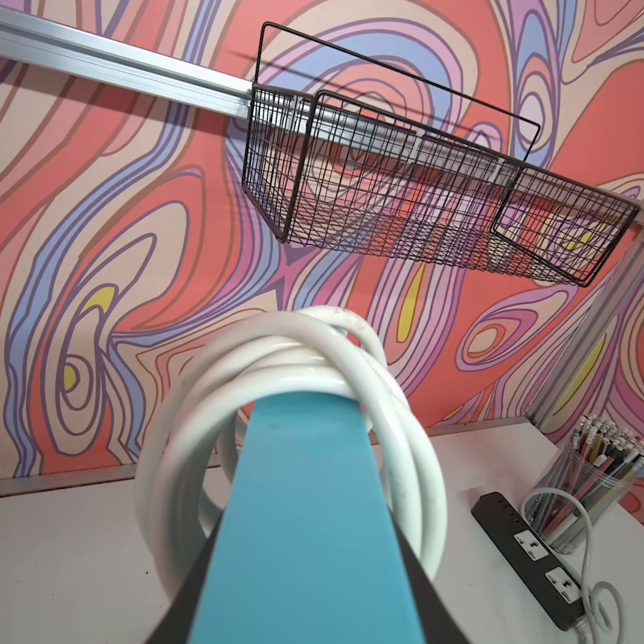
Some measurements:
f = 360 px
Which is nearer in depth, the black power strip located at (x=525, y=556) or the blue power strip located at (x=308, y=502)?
blue power strip
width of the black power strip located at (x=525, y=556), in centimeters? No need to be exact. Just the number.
6
